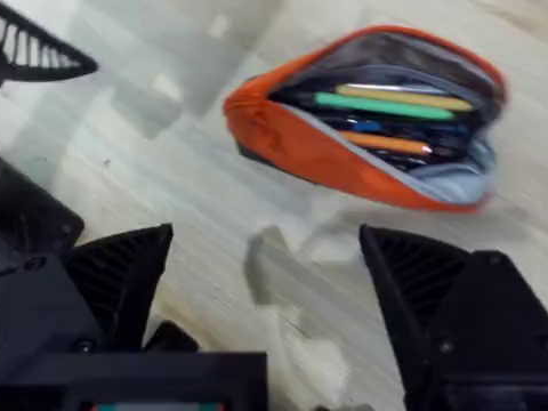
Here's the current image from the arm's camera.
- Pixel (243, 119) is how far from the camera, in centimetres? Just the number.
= 33.7
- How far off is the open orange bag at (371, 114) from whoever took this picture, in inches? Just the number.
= 13.9
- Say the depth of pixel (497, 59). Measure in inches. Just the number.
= 14.6
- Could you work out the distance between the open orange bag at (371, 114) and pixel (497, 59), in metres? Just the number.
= 0.126
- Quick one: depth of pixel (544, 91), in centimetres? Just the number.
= 36.5
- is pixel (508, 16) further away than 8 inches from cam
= yes
